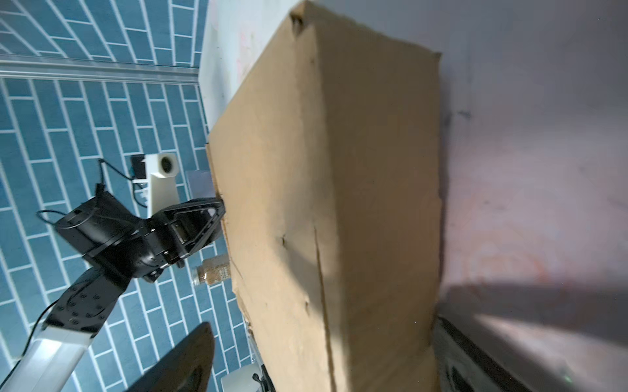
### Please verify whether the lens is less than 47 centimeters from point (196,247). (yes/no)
yes

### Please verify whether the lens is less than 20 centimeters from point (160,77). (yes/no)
no

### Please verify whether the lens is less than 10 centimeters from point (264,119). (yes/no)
yes

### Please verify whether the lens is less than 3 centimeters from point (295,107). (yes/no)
no

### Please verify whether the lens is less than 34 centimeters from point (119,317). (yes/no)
no

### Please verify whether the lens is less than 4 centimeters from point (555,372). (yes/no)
no

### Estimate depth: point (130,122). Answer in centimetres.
Estimated at 57.9 centimeters.

